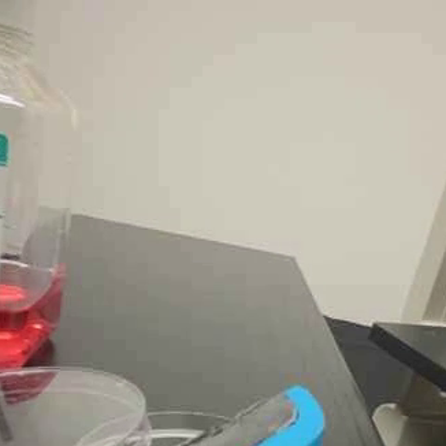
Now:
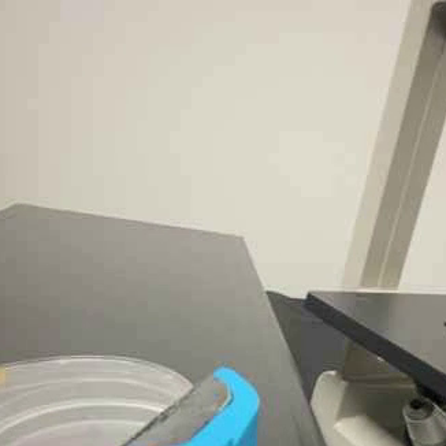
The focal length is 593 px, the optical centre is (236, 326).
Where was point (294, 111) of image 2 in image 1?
[348, 134]
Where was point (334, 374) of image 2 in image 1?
[393, 407]
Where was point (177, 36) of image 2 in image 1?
[236, 55]
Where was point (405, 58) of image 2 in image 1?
out of view
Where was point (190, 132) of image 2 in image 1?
[243, 149]
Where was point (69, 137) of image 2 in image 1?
[123, 150]
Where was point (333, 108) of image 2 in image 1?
[387, 133]
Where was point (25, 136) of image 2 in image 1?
[81, 146]
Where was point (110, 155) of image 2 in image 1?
[162, 169]
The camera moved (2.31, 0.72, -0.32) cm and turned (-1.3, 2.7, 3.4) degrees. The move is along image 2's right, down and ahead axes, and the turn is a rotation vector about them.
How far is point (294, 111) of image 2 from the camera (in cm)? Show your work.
In image 1: (348, 134)
Lens distortion: small
With the camera's turn undone = (348, 134) rotated by (1.3, -2.7, -3.4) degrees = (308, 115)
Shift in x = 308 - 294 = 14 px
Pixels from centre = 308 - 236 = 72 px
Depth = (focal length * move right - pixels from centre * move ahead) / shift = (593 * 2.31 - 72 * (-0.32)) / 14 = (1369.83 - (-23.04)) / 14 = 1392.87 / 14 = 99.5 cm
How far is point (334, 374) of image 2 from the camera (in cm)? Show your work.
In image 1: (393, 407)
Lens distortion: small
With the camera's turn undone = (393, 407) rotated by (1.3, -2.7, -3.4) degrees = (367, 384)
Shift in x = 367 - 334 = 33 px
Pixels from centre = 367 - 236 = 131 px
Depth = (focal length * move right - pixels from centre * move ahead) / shift = (593 * 2.31 - 131 * (-0.32)) / 33 = (1369.83 - (-41.92)) / 33 = 1411.75 / 33 = 42.8 cm
